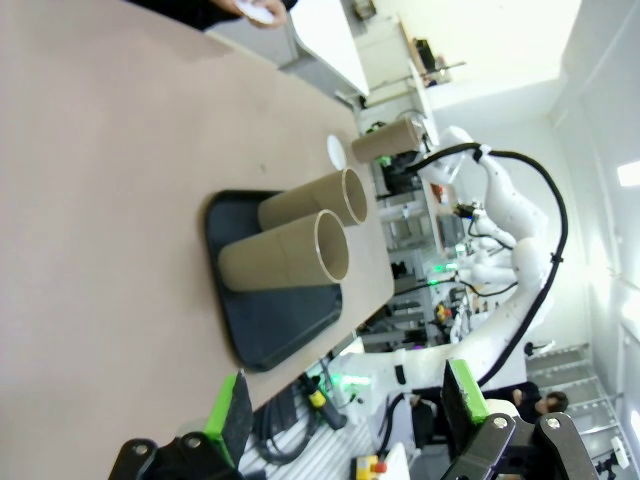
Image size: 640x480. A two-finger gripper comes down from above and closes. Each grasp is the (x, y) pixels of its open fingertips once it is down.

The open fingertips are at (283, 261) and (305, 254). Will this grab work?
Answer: Yes

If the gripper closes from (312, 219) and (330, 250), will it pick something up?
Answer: No

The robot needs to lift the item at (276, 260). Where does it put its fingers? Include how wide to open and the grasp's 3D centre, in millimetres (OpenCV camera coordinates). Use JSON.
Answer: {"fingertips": [[294, 215], [313, 291]], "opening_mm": 90, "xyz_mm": [-19, 9, 418]}

